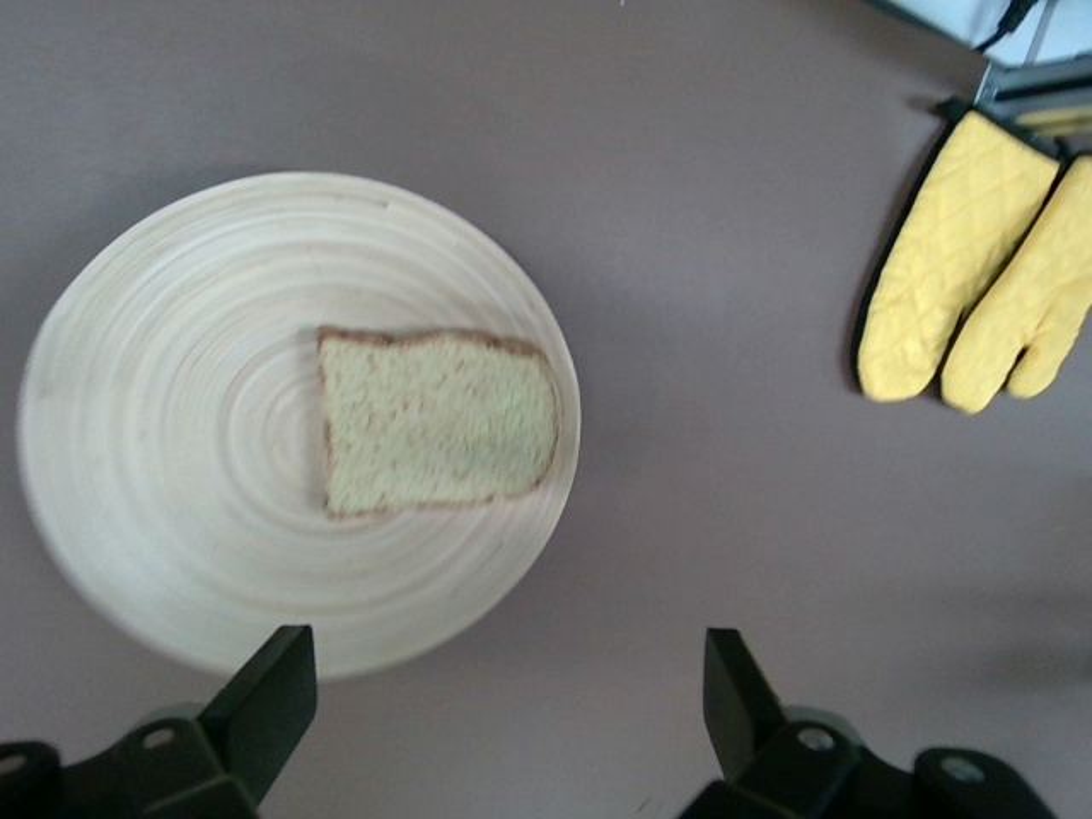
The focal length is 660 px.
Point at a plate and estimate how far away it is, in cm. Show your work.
Pixel: (154, 429)
Opposite edges: (17, 405), (579, 445)
Span in pixels = sqrt((579 - 17)^2 + (445 - 405)^2) = 563 px
Real span ≈ 31.3 cm
Distance = focal length * real span / span in pixels = 660 * 31.3 / 563 = 36.7 cm
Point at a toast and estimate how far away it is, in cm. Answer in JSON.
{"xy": [435, 422], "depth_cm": 40.2}
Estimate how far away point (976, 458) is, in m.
0.638
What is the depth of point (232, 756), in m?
0.114
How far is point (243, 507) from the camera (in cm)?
39.8
